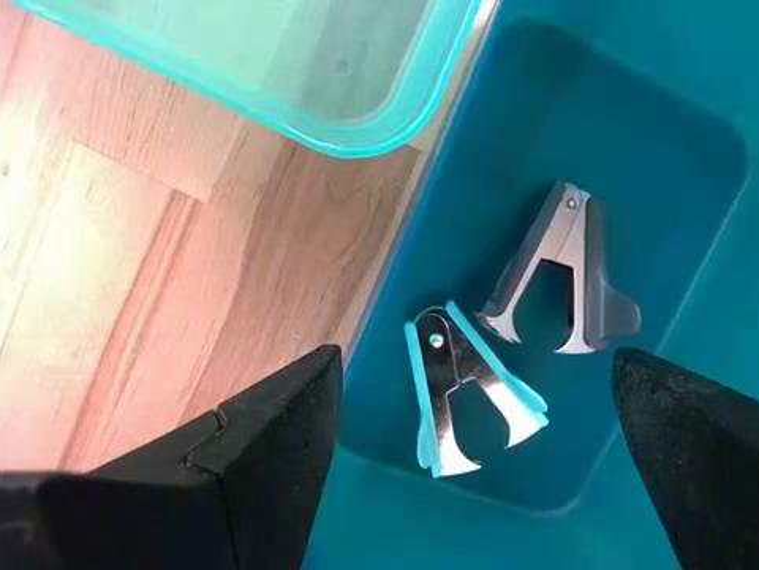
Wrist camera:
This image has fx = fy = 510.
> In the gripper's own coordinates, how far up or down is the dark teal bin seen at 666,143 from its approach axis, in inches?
You'd move 1.7 inches up.
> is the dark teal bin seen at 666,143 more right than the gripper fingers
yep
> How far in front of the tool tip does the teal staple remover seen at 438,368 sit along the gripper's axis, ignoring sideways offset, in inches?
2.3 inches more.
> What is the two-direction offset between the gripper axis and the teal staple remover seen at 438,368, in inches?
You'd move 0.3 inches left and 1.1 inches down.
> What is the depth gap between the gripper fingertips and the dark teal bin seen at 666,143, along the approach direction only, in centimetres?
9.4 centimetres from the fingertips.
